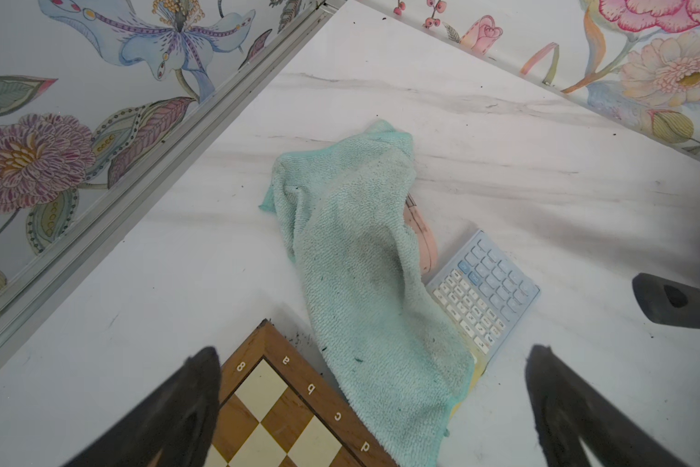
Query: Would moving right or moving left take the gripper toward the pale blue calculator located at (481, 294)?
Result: right
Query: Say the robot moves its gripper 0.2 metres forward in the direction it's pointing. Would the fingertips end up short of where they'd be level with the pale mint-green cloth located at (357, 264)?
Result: no
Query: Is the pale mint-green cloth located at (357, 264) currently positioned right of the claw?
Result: no
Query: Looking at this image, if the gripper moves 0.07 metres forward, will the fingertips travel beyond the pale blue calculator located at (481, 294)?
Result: no
